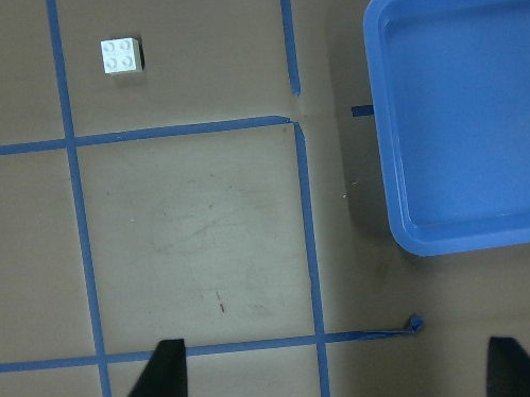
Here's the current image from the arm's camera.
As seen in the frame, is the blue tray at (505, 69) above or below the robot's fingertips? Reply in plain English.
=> The blue tray at (505, 69) appears above the robot's fingertips in the frame.
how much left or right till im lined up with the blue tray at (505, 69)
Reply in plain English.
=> 19.4 cm to the right, roughly.
